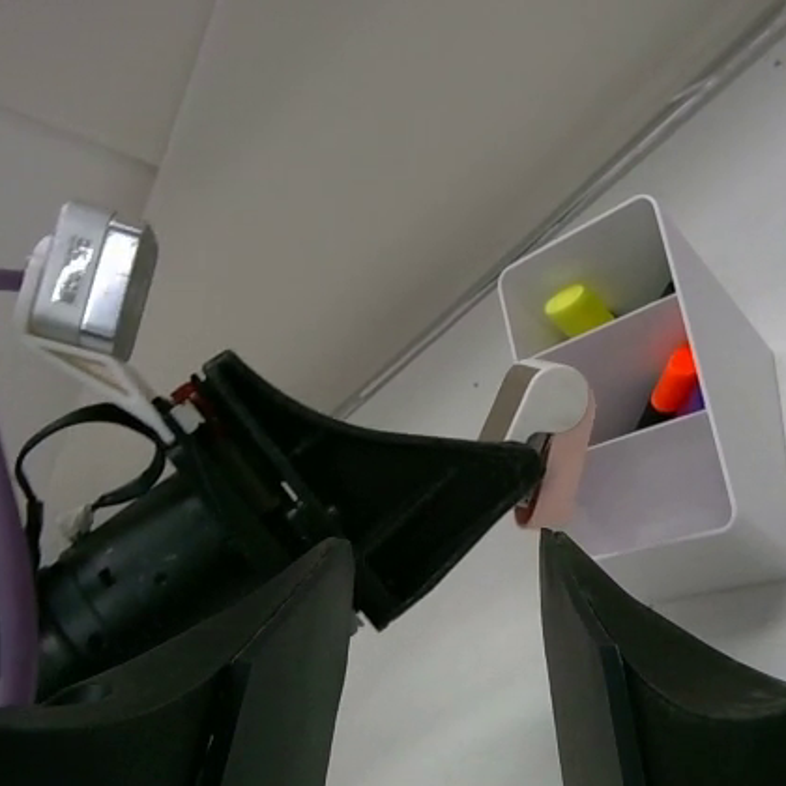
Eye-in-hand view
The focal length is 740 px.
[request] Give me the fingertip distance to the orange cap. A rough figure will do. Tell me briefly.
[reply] approx 9 inches
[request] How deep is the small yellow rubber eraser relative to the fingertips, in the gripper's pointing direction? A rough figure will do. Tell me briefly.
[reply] Roughly 9 inches.
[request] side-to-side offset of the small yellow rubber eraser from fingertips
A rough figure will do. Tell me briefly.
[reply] Estimate: 2 inches to the right.
